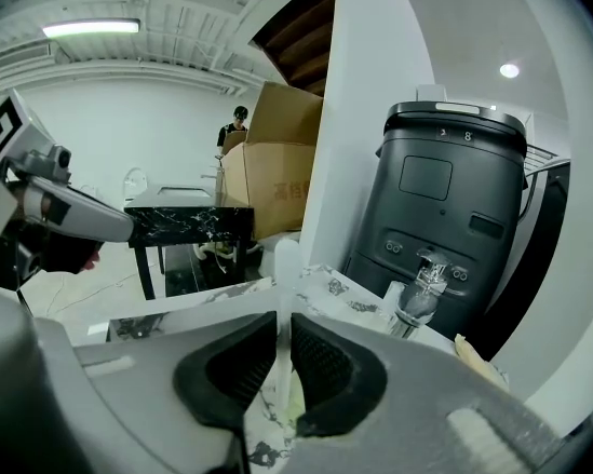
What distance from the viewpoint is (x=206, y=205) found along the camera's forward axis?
22.14 inches

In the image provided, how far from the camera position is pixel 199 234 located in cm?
56.5

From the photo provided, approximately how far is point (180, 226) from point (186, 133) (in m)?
2.729

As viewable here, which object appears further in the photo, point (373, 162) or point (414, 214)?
point (373, 162)

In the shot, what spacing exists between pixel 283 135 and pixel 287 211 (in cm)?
36.0

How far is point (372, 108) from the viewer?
67.1 centimetres

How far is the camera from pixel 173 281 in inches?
30.53

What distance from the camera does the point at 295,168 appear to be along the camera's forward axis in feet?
2.556

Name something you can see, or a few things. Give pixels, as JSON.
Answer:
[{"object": "slim white toothbrush", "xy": [286, 274]}]

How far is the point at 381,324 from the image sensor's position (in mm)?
237

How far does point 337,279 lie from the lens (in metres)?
0.344

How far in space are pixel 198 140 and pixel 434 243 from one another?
10.624ft

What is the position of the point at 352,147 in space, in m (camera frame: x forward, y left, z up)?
(0.668, -0.257, 0.402)

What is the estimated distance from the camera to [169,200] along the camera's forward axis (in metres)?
0.548

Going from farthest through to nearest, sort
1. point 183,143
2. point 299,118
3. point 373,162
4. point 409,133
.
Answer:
point 183,143 → point 373,162 → point 299,118 → point 409,133

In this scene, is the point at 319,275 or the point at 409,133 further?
the point at 409,133

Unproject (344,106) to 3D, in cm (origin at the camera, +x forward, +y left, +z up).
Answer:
(55.6, -20.3, 53.4)

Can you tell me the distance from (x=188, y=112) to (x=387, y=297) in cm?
342.3
